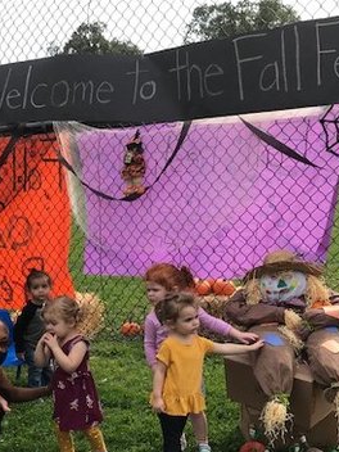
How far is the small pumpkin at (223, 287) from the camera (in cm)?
672.7
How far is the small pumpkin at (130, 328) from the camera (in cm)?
650.0
